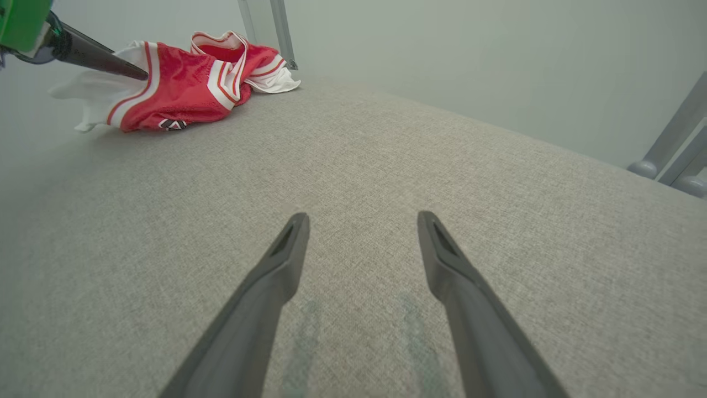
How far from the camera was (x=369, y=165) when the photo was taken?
0.752 ft

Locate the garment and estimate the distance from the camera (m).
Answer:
(177, 88), 0.305 m

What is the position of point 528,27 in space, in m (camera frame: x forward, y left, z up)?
(0.461, -0.305, 0.298)

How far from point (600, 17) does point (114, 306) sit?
0.66 meters

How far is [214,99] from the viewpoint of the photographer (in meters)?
0.30

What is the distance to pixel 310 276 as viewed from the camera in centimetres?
15.4

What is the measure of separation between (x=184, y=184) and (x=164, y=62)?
17.2cm

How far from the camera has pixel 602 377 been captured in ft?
0.35

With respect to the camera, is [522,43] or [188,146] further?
[522,43]

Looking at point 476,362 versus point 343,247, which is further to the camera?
point 343,247

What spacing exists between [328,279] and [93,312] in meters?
0.14

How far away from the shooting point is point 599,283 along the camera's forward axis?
0.14 metres

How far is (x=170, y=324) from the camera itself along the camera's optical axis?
0.14 metres

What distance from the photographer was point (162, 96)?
29.9cm

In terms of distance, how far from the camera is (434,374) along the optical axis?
11.5 centimetres

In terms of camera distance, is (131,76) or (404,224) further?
(131,76)

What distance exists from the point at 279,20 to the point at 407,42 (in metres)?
0.49

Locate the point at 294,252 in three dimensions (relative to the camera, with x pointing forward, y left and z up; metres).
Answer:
(0.087, 0.019, -0.017)
